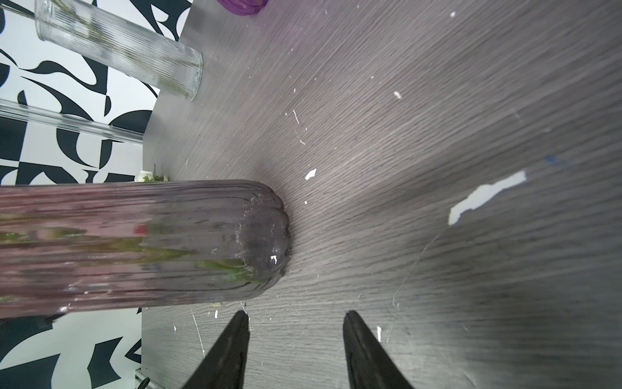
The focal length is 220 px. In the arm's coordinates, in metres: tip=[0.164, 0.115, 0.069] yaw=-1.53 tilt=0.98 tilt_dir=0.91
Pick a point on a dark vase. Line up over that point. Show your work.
Dark vase: at (102, 246)
Spot straight below the gripper: (372, 288)
Gap right in the picture ≈ -0.110 m
Gap up in the picture ≈ 0.026 m
Picture right, in the arm's axes = (cos(yaw), sin(yaw)) = (cos(-1.53), sin(-1.53)) = (0.041, -0.999)
Picture up, in the arm's axes = (-sin(yaw), cos(yaw)) = (0.999, 0.041)
Move = gap right × picture right + gap up × picture up = -0.110 × (0.041, -0.999) + 0.026 × (0.999, 0.041) = (0.021, 0.111) m
Goal = tip + move = (0.164, 0.115) + (0.021, 0.111) = (0.185, 0.226) m
Distance to move = √(0.021² + 0.111²) = 0.113 m
Already lined up (within 0.02 m)? 0.113 ≥ 0.02, so no
